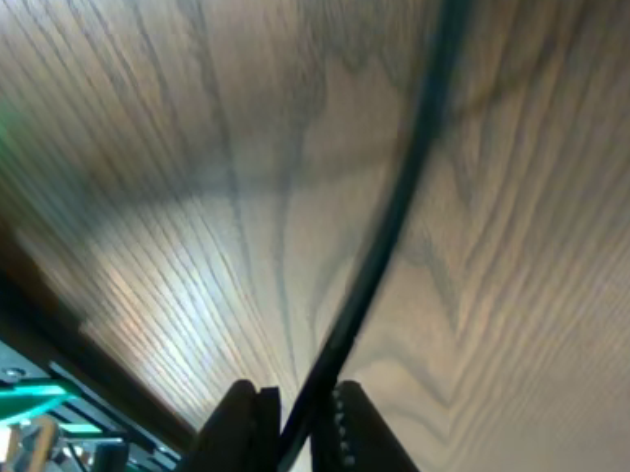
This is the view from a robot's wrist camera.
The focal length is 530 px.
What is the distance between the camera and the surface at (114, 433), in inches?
13.9 inches, roughly.

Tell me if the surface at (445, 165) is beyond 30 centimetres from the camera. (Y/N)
N

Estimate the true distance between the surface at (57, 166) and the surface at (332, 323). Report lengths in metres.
roughly 0.150 metres

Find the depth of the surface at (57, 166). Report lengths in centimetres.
Estimated at 18.1 centimetres.

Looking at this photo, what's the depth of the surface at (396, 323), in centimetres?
About 26.8 centimetres from the camera.

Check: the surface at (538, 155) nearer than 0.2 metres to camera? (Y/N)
Y

